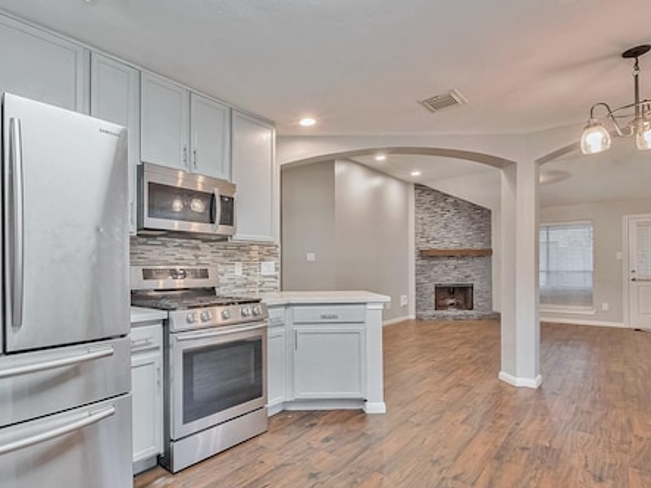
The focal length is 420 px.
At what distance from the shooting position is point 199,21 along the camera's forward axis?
6.70 feet

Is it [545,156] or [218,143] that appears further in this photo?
[545,156]

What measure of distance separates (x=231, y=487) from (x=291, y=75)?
2.38 m

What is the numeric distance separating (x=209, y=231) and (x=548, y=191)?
669cm

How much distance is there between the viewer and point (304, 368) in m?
3.08

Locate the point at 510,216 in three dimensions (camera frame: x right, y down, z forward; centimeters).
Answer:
(170, -24, 421)

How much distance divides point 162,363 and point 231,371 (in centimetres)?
47

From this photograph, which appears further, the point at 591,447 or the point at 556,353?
the point at 556,353

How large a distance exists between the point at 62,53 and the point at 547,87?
2978mm

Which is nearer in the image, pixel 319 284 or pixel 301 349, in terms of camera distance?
pixel 301 349

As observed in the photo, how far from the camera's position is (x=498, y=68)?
272 centimetres

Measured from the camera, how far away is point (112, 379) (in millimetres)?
1531

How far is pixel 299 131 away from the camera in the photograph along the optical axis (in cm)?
380

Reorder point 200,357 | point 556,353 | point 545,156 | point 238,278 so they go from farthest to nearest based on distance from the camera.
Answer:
point 556,353, point 545,156, point 238,278, point 200,357

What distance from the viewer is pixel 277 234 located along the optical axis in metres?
3.52

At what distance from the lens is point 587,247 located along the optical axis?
26.9ft

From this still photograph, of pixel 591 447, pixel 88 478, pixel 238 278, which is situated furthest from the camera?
pixel 238 278

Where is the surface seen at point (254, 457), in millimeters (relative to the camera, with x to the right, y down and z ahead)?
(-415, 1242, 2318)

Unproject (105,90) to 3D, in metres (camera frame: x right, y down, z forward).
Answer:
(-1.23, -0.85, 2.24)

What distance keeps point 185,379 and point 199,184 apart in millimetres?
1258

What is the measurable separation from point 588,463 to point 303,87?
2796 millimetres

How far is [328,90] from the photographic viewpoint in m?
2.92

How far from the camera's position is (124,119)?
2.32m
